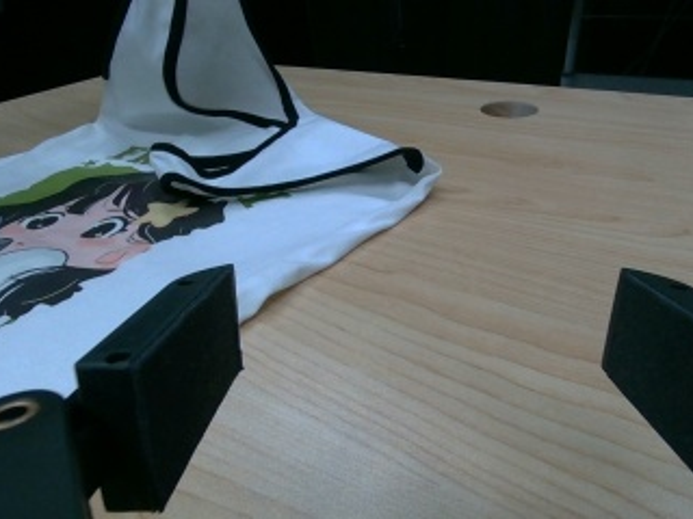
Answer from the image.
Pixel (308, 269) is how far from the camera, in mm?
223
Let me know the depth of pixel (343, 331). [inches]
7.5
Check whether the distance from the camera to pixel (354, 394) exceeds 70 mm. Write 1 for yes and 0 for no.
1
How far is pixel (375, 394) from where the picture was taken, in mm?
163
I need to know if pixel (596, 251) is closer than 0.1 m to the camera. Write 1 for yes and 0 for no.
0
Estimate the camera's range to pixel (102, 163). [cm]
36.9
